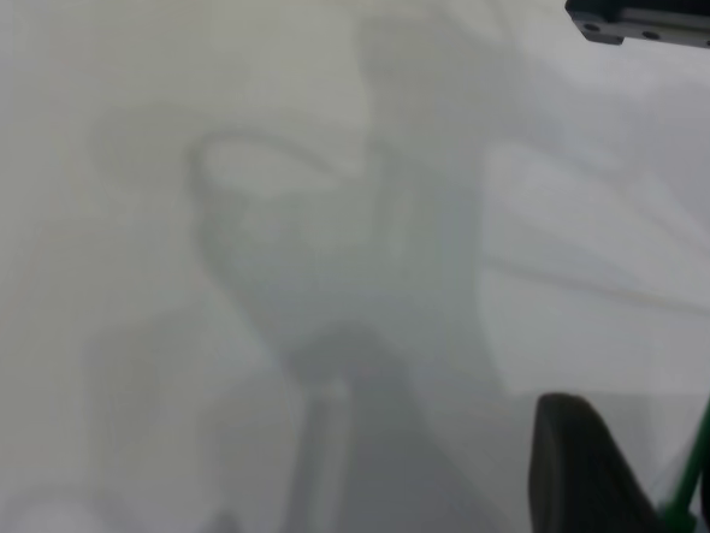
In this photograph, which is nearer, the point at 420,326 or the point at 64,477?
the point at 64,477

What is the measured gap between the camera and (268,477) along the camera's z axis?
25.7cm

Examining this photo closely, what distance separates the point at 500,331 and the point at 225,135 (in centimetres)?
14.5

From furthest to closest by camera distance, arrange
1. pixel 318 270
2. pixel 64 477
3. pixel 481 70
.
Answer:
1. pixel 481 70
2. pixel 318 270
3. pixel 64 477

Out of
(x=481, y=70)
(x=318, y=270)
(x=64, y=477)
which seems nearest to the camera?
(x=64, y=477)

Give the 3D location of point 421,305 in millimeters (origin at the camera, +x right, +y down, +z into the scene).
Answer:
(28, 16, 312)

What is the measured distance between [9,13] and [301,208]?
135mm

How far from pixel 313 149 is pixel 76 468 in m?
0.16

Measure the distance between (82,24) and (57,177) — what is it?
0.240 ft

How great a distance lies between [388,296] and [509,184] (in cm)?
9.9

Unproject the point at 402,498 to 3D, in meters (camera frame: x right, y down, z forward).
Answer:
(0.018, 0.087, 0.274)

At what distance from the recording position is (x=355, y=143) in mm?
336

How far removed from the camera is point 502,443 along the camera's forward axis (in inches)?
11.85

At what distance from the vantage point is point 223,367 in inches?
10.52

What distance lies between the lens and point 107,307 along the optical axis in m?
0.26

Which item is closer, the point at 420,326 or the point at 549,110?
the point at 420,326

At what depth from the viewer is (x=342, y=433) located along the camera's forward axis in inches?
10.79

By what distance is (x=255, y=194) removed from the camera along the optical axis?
0.30 metres

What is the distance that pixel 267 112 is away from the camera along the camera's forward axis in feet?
1.06

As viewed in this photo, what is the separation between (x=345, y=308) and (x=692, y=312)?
187 millimetres

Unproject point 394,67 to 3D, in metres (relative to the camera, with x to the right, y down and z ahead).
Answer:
(0.019, -0.099, 0.368)

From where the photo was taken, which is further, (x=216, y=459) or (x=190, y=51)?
(x=190, y=51)

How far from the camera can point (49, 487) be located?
23.0 cm
